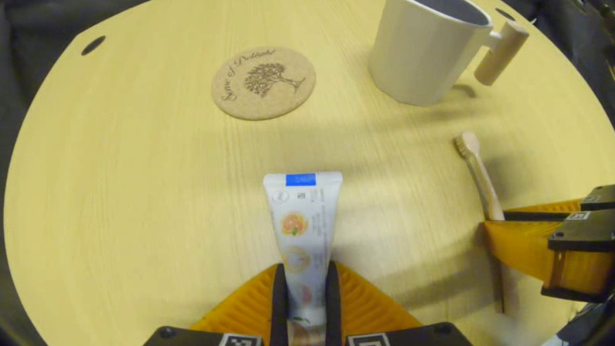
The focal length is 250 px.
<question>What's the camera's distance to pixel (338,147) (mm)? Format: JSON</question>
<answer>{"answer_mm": 205}</answer>
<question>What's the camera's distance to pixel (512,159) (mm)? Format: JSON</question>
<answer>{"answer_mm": 202}</answer>
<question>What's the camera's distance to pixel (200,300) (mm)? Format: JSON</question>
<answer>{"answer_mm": 155}</answer>
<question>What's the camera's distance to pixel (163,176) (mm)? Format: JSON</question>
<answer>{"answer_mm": 192}</answer>
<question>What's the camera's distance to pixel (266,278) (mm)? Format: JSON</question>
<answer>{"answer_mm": 126}</answer>
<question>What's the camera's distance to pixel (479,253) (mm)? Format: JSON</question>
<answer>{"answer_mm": 169}</answer>
